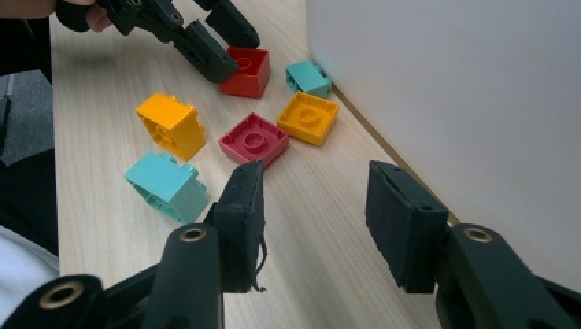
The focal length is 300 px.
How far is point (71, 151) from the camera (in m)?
0.202
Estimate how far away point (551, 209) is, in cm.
10.5
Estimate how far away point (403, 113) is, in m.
0.157
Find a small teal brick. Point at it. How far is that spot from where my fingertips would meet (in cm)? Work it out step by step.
Where the fingertips would meet: at (313, 181), depth: about 11.2 cm
Small teal brick: at (163, 181), depth: about 14.7 cm
Ahead = object depth - fingertip depth = 14.7 - 11.2 = 3.5 cm
Right of the fingertips: about -7.1 cm
Down from the fingertips: about 0.2 cm
Total distance = sqrt(ahead^2 + right^2 + down^2) = sqrt(3.5^2 + (-7.1)^2 + 0.2^2) = 7.9 cm
